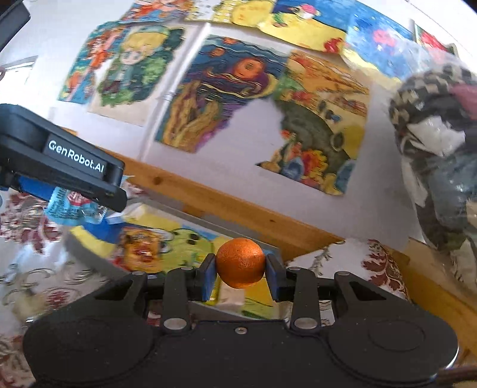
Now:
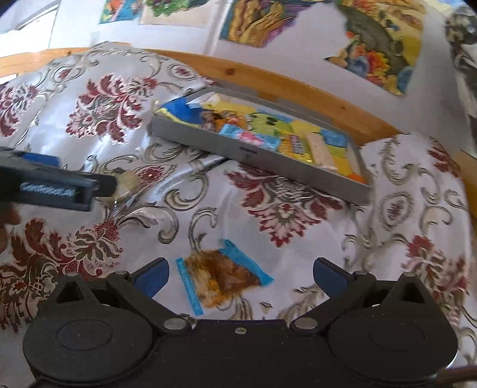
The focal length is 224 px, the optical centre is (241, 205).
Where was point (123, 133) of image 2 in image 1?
[43, 245]
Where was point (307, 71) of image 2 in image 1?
[238, 179]
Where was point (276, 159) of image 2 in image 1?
hidden
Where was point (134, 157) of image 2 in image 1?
[51, 272]
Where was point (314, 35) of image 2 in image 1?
[247, 139]
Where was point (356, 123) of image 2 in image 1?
[286, 235]
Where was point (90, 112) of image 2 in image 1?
[18, 214]
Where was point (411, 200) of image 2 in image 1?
hidden
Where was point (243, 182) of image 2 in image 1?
hidden
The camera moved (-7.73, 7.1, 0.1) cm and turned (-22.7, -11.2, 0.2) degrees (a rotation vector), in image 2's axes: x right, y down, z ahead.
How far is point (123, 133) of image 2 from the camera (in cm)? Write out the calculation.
Same point in image 1: (43, 245)
Lens distortion: too large to triangulate
Estimated depth ≈ 32.0 cm
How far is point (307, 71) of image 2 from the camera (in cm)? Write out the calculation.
Same point in image 1: (238, 179)
Lens distortion: too large to triangulate
Estimated depth ≈ 48.8 cm
